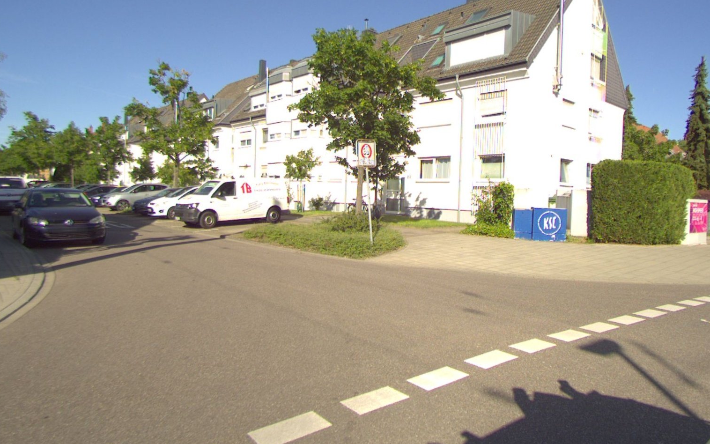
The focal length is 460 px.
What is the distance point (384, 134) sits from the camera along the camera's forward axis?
14354 millimetres

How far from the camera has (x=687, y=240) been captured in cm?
1675

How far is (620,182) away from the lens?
14.8 meters

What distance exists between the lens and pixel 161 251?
1105cm

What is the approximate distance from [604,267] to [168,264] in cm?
950

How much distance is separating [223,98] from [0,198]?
24.4 metres

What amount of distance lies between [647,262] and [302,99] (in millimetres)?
10975

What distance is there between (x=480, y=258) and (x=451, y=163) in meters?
12.3

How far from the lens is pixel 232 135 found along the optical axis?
1655 inches

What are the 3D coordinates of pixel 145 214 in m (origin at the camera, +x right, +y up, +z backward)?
(-11.34, 0.39, -25.39)

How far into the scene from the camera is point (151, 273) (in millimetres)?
8318

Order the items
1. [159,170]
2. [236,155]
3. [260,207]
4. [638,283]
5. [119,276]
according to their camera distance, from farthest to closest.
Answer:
1. [159,170]
2. [236,155]
3. [260,207]
4. [638,283]
5. [119,276]

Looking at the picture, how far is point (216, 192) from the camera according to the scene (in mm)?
18587

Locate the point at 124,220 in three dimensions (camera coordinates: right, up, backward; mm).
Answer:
(-10557, 87, -21526)

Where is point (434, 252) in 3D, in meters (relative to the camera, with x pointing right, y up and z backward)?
(2.06, -0.76, -12.05)

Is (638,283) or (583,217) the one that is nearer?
(638,283)

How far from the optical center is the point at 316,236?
12551 mm

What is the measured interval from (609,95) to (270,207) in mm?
18914

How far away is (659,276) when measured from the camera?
978cm

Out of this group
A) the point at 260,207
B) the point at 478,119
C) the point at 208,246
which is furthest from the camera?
the point at 478,119

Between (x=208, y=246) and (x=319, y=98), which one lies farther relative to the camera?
(x=319, y=98)

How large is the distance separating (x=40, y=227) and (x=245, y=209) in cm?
886
